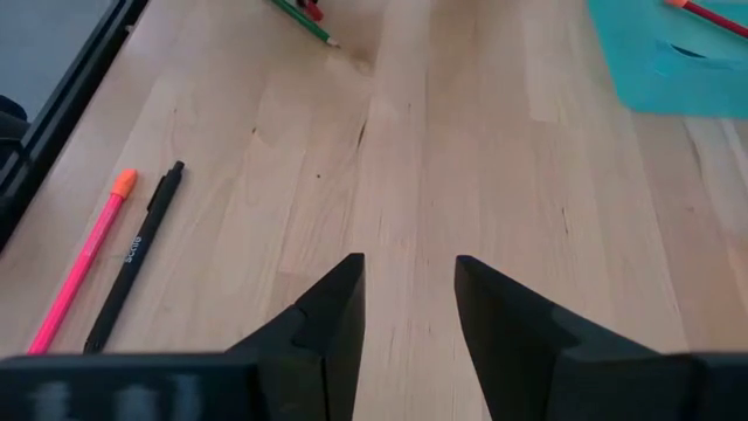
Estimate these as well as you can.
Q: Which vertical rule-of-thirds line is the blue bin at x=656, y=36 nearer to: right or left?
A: right
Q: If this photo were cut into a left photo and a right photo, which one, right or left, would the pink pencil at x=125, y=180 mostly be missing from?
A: right
